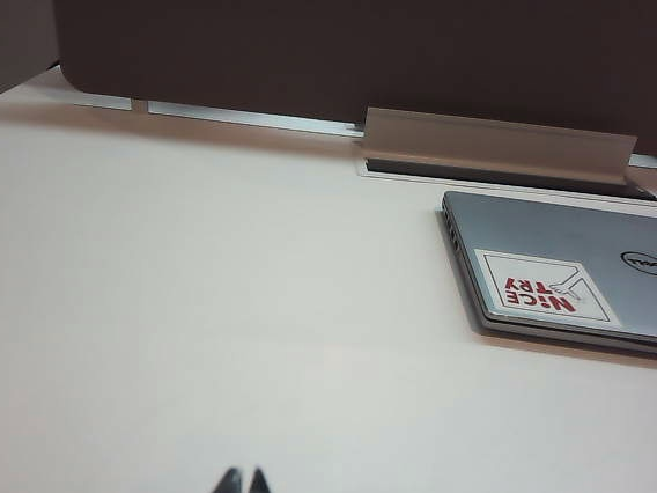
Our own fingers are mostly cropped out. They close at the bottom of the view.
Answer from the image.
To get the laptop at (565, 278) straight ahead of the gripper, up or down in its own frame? Down.
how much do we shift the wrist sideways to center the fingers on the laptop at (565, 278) 22.5 cm to the right.
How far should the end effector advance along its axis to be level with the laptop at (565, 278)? 31.4 cm.
